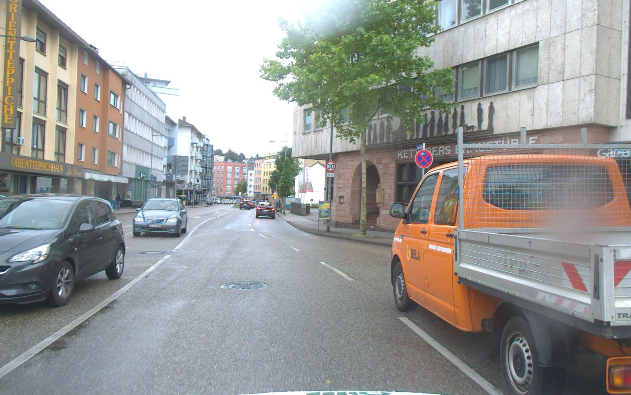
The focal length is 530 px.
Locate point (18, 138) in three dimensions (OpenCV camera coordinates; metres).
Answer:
(-19.26, -3.39, 33.86)

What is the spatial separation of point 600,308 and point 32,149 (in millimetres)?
37257

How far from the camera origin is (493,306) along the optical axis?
15.3ft

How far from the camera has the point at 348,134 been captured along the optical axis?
26428 mm

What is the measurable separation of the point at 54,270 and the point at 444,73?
1799 centimetres

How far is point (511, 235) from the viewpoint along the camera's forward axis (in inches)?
156

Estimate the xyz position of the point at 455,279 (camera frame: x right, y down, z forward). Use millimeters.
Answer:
(1335, 802, 5261)

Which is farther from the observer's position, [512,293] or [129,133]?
[129,133]

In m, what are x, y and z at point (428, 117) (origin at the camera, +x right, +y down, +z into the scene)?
(5.19, -3.52, 25.46)

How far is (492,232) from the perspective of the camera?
4.56 m

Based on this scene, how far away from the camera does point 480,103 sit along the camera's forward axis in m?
22.5

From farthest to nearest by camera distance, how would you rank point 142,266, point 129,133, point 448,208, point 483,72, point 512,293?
point 129,133 → point 483,72 → point 142,266 → point 448,208 → point 512,293

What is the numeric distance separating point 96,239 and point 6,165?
2603cm

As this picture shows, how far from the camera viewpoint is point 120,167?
56.6 m

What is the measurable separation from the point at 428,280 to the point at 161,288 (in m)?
4.64

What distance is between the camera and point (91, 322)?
20.5 feet

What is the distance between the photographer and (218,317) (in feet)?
22.5

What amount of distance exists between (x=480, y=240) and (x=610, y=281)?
176 cm

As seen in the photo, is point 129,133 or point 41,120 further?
point 129,133

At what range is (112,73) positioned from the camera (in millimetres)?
50527

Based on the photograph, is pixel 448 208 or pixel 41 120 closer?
pixel 448 208

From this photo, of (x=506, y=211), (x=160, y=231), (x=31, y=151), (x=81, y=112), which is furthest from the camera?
(x=81, y=112)

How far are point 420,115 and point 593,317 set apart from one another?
73.2 feet
